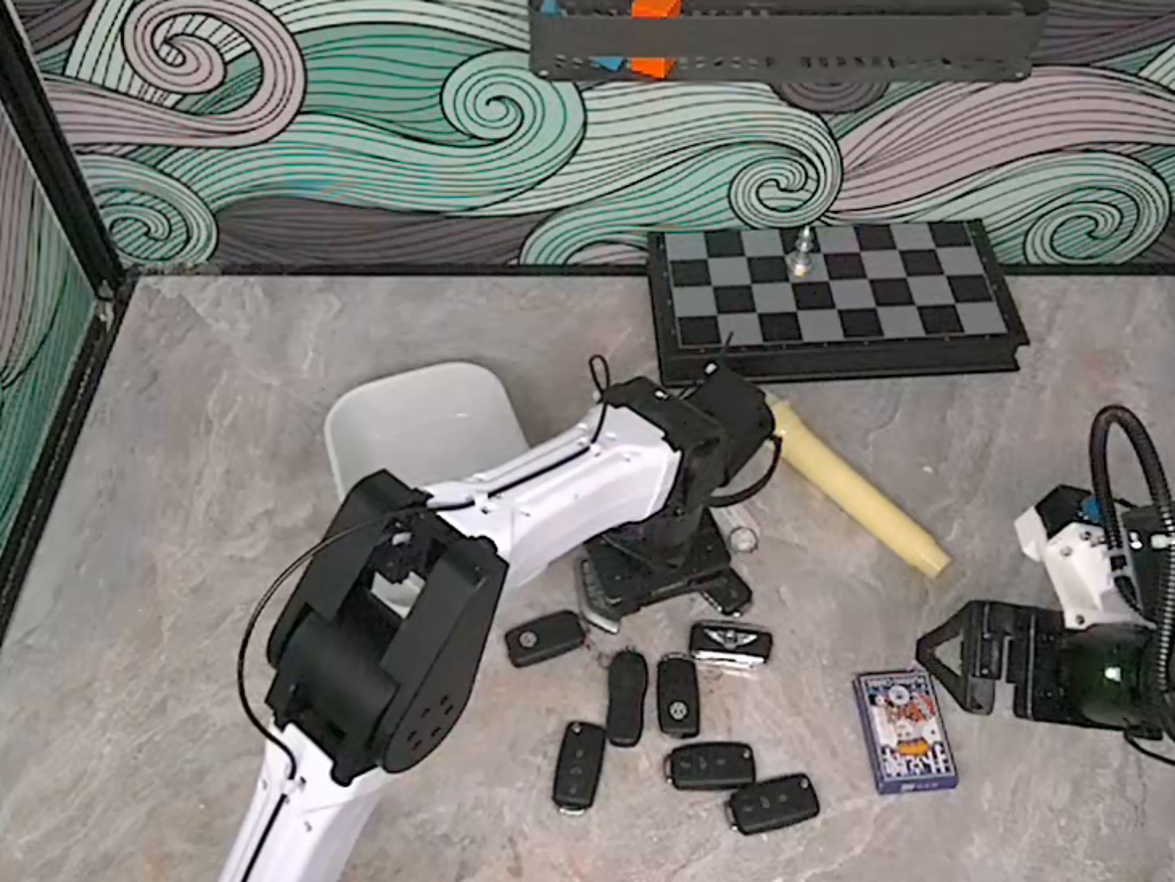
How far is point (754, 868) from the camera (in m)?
0.847
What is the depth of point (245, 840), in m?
0.617
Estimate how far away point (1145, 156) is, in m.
1.180
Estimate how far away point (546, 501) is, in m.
0.634
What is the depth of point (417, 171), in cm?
120.3
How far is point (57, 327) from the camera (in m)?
1.185
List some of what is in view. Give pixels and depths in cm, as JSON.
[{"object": "white plastic storage box", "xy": [453, 419], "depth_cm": 108.0}, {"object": "black VW key fob", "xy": [560, 633], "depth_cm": 95.9}, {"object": "black Bentley key fob", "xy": [713, 641], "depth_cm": 95.2}, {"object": "cream yellow flashlight", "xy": [799, 440], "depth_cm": 105.7}, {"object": "blue playing cards box", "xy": [900, 710], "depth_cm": 90.3}, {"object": "black plain key fob", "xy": [628, 670], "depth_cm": 93.6}]
